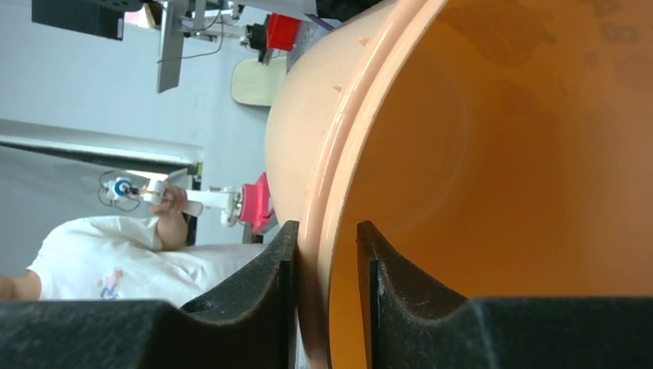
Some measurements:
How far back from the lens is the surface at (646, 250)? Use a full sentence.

From where the picture was taken, the surface at (646, 250) is about 0.191 m away.

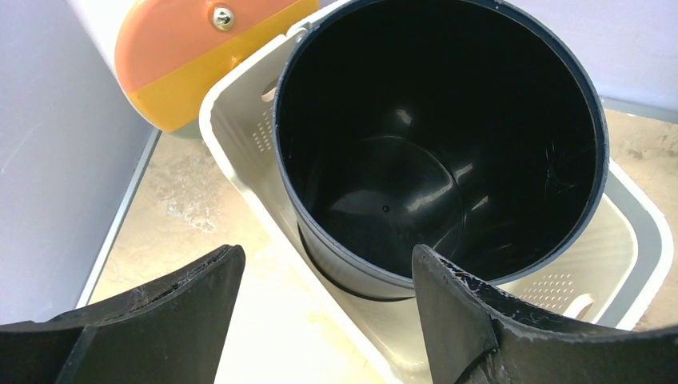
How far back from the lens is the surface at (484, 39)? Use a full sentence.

From where the picture was taken, the surface at (484, 39) is about 0.282 m away.

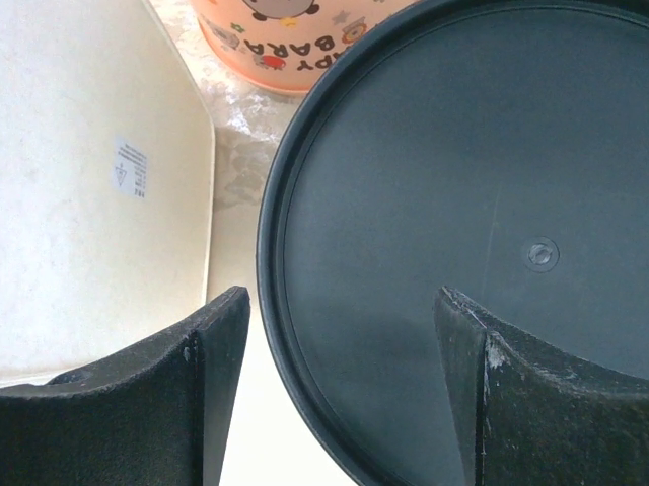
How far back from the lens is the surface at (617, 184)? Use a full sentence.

From where the picture was taken, the surface at (617, 184) is about 0.177 m away.

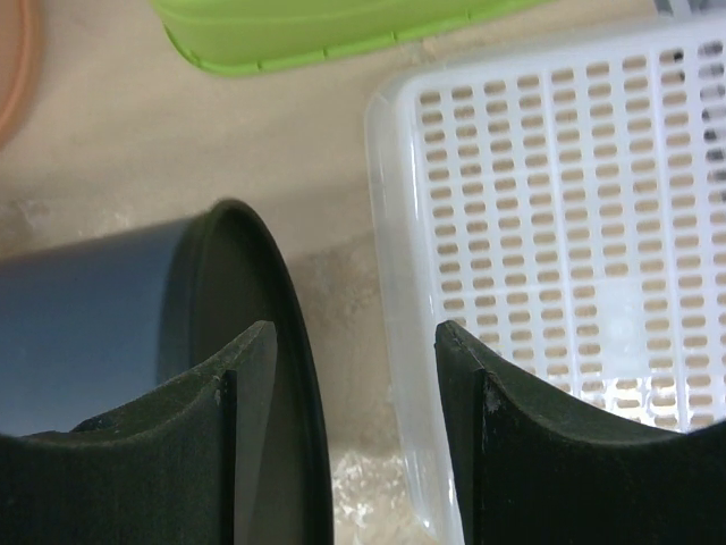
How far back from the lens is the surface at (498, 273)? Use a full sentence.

From where the picture was taken, the surface at (498, 273) is about 0.246 m away.

